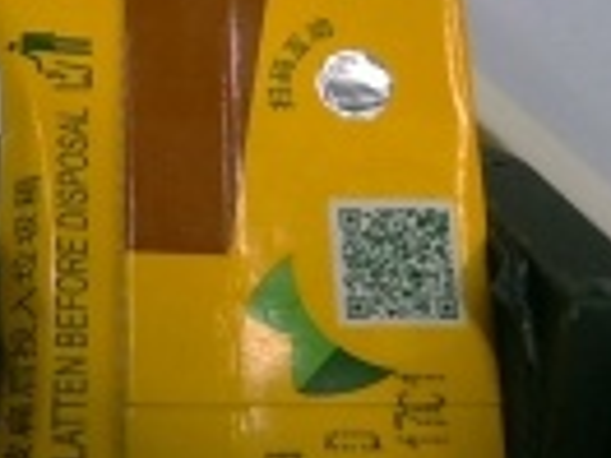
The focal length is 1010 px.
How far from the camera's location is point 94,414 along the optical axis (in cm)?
8.1

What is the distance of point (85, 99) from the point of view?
0.087 m

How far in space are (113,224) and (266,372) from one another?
18 mm

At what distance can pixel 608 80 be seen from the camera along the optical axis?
207 millimetres

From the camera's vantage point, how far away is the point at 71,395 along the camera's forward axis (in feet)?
0.266

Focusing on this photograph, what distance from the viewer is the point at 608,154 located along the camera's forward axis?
0.204 meters

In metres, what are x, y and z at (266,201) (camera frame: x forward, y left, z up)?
(0.086, 0.004, 0.002)

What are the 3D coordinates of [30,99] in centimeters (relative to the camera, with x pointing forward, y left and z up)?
(8.7, 2.5, 1.2)

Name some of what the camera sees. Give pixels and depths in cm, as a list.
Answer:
- yellow drink carton (247, 344): 8.3 cm

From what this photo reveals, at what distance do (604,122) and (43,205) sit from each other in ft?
0.477

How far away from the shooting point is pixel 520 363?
0.278 feet

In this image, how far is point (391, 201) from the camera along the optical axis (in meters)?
0.088

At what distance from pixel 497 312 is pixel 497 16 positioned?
0.132m

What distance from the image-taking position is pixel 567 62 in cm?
20.7
